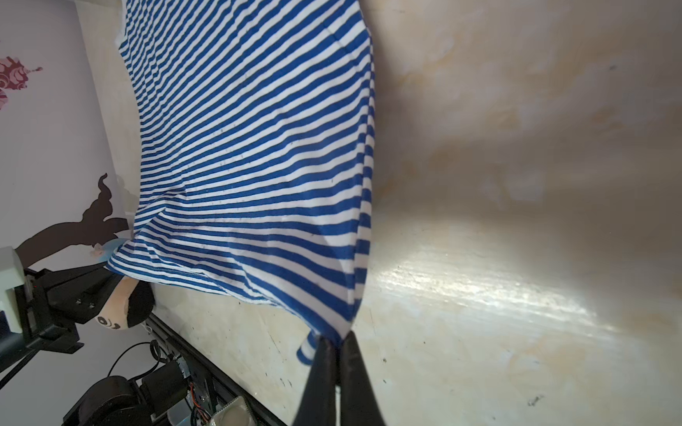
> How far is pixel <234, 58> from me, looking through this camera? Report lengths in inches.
about 7 in
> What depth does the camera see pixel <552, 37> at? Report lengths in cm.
about 9 cm
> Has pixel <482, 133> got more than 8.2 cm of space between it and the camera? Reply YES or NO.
YES
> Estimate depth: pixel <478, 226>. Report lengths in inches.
about 5 in
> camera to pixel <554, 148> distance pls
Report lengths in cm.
about 10 cm
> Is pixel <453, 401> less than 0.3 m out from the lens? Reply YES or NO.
YES
